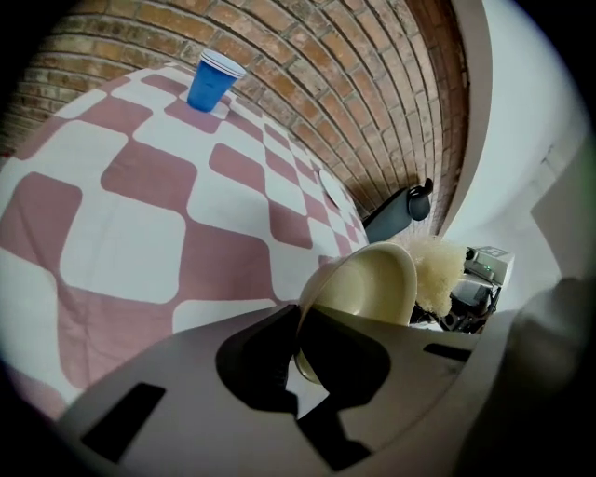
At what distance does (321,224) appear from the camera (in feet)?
0.964

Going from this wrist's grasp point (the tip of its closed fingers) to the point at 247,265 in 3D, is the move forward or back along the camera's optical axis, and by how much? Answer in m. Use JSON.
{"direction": "forward", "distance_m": 0.026}

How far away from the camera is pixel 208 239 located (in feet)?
0.380

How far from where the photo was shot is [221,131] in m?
0.178

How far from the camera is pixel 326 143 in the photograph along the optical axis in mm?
455

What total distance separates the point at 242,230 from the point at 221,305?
0.078 m

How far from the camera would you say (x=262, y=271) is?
0.146 metres

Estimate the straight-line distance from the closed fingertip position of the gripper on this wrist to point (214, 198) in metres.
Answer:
0.138

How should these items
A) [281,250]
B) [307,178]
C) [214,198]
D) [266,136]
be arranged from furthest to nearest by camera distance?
[307,178] > [266,136] > [281,250] > [214,198]

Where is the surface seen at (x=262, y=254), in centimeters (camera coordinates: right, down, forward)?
(-4.0, 1.9, 15.4)

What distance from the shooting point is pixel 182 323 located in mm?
75

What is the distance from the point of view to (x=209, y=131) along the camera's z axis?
0.160 m

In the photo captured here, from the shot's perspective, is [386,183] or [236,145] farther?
[386,183]

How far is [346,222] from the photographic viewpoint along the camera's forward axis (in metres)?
0.442

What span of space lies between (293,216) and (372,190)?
696 mm

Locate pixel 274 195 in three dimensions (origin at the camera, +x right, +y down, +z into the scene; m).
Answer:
(-0.037, -0.067, 0.214)

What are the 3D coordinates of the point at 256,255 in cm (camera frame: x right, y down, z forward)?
(-4.5, 1.9, 14.8)

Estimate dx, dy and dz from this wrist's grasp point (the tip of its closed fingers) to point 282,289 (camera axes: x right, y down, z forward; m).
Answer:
(-0.026, 0.005, 0.046)

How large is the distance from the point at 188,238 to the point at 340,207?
42.0 centimetres

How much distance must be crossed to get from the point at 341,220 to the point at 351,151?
32.0cm

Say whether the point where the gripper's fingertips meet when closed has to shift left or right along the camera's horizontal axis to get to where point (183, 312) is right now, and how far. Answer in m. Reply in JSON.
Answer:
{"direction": "left", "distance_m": 0.091}

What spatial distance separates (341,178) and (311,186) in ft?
1.196

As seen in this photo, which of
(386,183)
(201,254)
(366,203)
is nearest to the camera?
(201,254)

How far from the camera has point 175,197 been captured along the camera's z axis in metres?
0.103

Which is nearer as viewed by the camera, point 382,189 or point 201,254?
point 201,254

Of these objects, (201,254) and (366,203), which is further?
(366,203)

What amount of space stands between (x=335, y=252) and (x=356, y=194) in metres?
0.584
